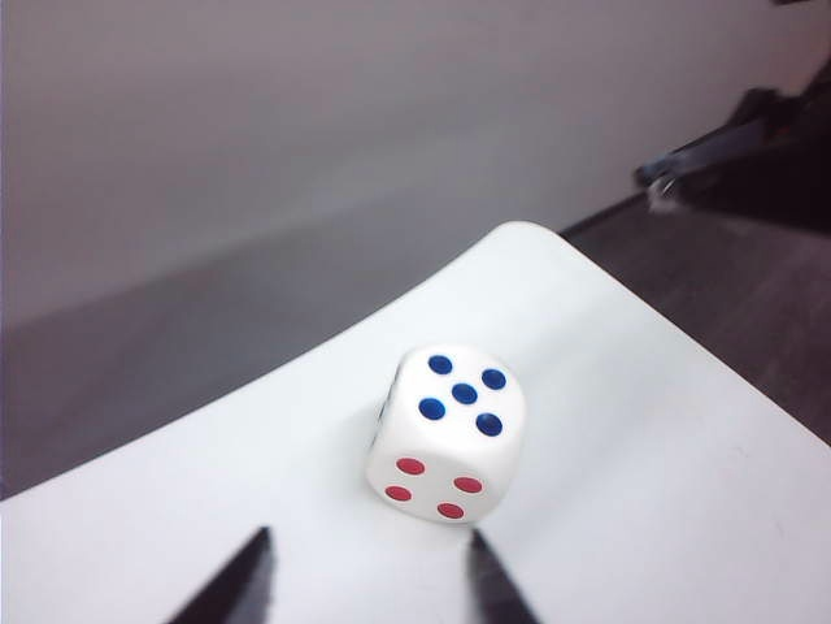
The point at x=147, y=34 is 6.4 centimetres above the tabletop.
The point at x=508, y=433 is 8.1 centimetres above the tabletop.
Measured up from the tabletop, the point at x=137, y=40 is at 5.9 centimetres.
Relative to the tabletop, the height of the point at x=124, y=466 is 0.0 centimetres.
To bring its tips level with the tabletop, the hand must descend 25.0 centimetres.
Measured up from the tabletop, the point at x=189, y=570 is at 0.0 centimetres.
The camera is 34.3 centimetres above the tabletop.
